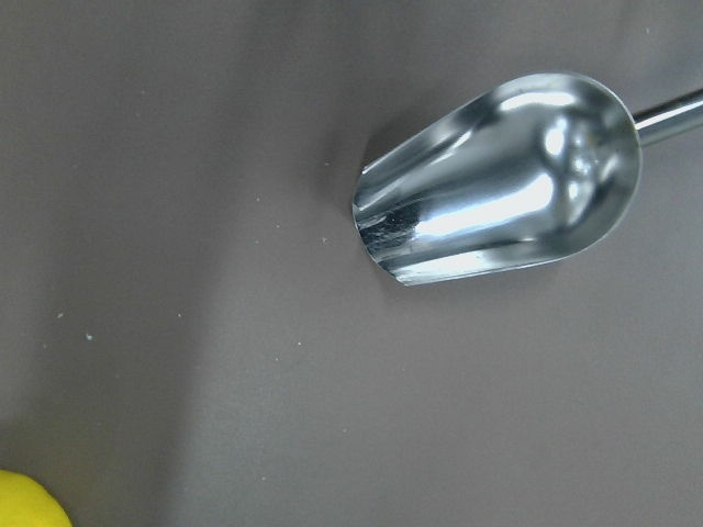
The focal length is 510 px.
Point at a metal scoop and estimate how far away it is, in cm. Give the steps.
Pixel: (521, 178)
Edge pixels: (494, 89), (575, 252)
Apparent size = √((575 − 494)² + (252 − 89)²) = 182 px
Actual size ≈ 9.4 cm
Distance from the camera = focal length × actual size ÷ apparent size = 510 × 9.4 ÷ 182 = 26.3 cm
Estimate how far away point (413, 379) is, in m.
0.306
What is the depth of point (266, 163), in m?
0.281
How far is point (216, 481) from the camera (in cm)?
30.2
